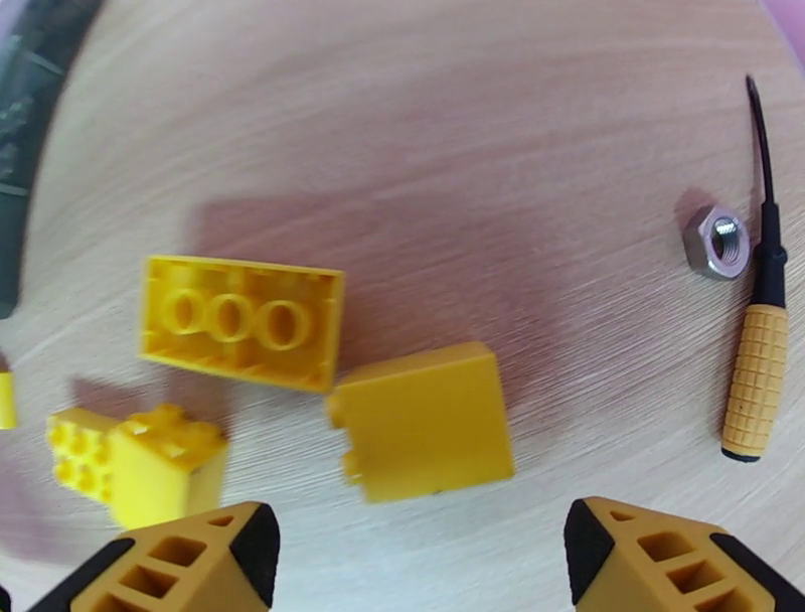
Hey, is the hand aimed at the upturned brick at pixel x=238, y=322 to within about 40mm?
No
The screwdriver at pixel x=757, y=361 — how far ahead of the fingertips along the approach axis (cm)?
3.0cm
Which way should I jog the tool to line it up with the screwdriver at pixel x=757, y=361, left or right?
Right
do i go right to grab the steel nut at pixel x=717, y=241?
Yes
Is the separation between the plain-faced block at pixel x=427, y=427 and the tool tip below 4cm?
Yes
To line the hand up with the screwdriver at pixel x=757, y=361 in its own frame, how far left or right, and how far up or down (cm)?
11.5cm right, 2.2cm up
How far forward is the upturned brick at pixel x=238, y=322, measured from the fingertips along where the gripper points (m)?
0.040m
